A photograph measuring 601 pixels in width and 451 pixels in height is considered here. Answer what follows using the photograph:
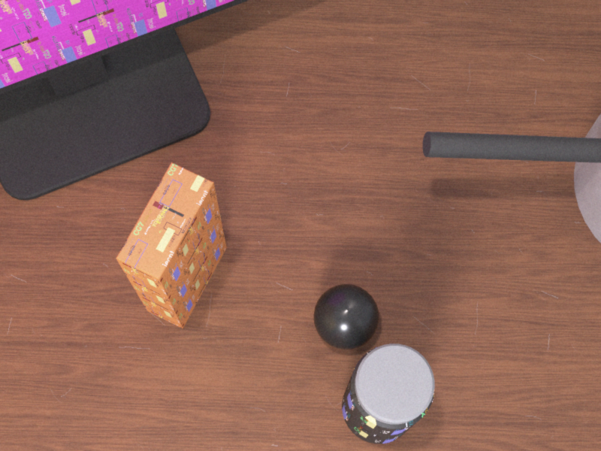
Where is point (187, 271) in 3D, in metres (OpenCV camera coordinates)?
(-0.096, 0.039, 0.818)

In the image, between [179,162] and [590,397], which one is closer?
[590,397]

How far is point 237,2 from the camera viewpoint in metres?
0.934

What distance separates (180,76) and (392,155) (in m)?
0.231

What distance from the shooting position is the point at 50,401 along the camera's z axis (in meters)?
0.887

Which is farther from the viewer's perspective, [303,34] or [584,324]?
[303,34]

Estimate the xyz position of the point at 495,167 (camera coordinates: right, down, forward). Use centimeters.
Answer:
(19.6, -5.9, 96.6)

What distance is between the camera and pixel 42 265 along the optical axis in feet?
3.041

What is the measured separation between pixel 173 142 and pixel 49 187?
5.06 inches

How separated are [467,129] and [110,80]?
36.8 cm

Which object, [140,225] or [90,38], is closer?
[140,225]

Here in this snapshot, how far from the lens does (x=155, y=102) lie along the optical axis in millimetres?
972

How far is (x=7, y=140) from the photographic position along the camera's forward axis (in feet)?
3.136

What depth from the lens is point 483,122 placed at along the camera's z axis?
98.1cm

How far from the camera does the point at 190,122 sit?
965mm

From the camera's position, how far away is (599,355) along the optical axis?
90.8 cm

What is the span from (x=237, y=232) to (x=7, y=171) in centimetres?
23.5

